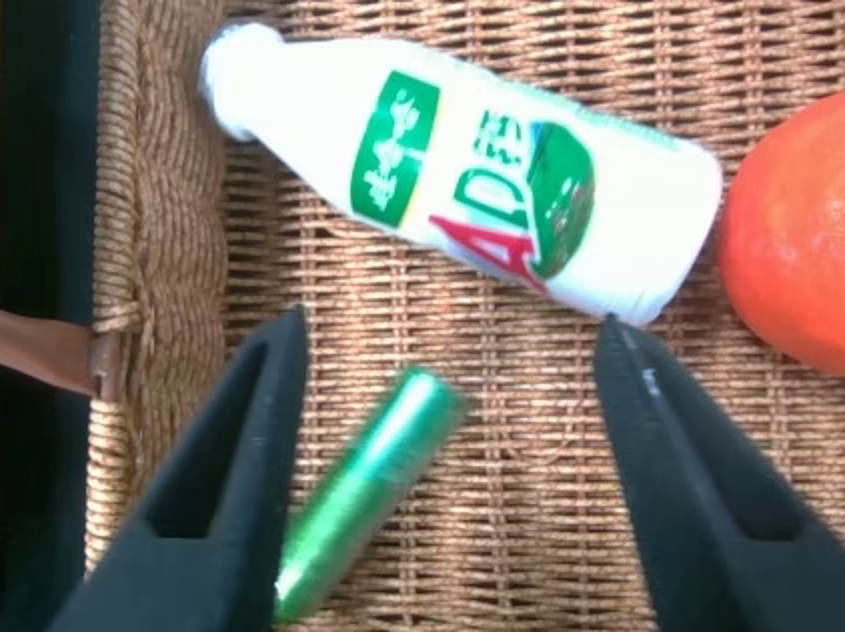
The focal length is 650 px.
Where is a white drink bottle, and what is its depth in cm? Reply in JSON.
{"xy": [555, 193], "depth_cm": 16.1}
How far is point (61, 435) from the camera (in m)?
0.232
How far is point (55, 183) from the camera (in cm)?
23.8
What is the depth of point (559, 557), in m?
0.205
